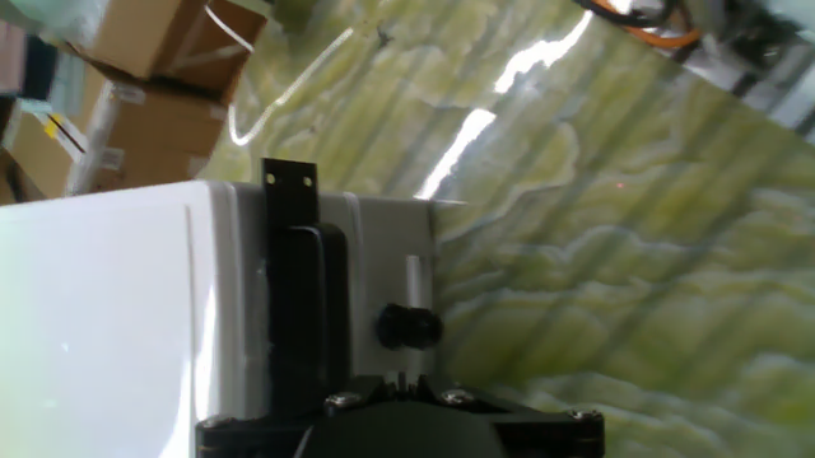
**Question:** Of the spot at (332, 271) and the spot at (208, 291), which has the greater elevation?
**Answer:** The spot at (208, 291)

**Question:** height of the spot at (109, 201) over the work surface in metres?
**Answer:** 0.202 metres

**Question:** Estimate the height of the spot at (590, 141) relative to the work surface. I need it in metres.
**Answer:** 0.000 metres

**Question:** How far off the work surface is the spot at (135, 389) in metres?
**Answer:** 0.201 metres

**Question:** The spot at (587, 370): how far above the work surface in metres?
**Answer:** 0.000 metres

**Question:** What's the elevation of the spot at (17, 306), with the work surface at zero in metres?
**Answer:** 0.203 metres

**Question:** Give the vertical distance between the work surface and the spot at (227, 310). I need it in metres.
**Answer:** 0.194 metres

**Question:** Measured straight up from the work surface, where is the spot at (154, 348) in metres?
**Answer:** 0.201 metres

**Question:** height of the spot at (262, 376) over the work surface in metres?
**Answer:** 0.176 metres

